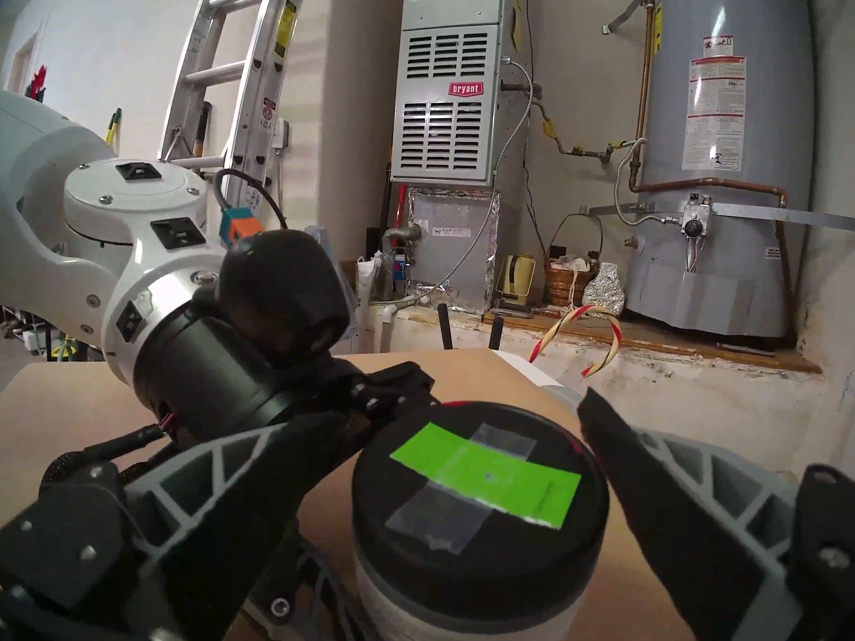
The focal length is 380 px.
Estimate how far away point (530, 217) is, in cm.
181.3
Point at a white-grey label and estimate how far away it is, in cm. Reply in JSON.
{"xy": [436, 230], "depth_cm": 148.1}
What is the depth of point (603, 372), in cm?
118.5
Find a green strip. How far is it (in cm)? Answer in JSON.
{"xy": [534, 492], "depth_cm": 9.6}
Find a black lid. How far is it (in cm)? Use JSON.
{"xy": [517, 569], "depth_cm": 7.6}
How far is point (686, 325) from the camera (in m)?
1.21
